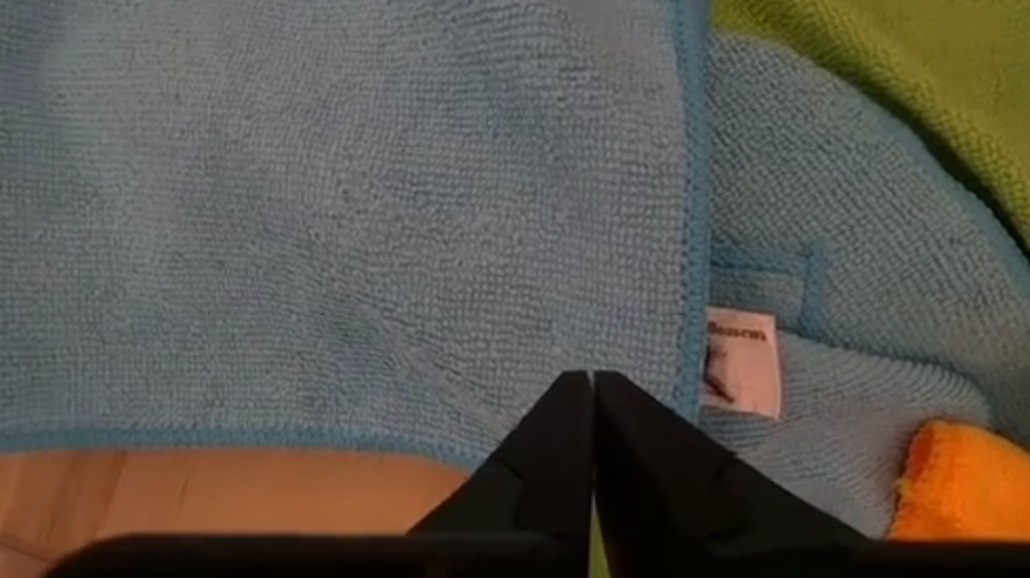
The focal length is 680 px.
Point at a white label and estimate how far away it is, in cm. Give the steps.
Location: (745, 360)
Opposite edges: (743, 312), (743, 410)
Size in the image = 410 − 312 = 98 px
Physical size ≈ 2.0 cm
Depth = focal length × physical size ÷ size in the image = 680 × 2.0 ÷ 98 = 13.9 cm
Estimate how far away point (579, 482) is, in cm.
6.9
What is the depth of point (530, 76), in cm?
13.8
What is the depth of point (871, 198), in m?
0.149
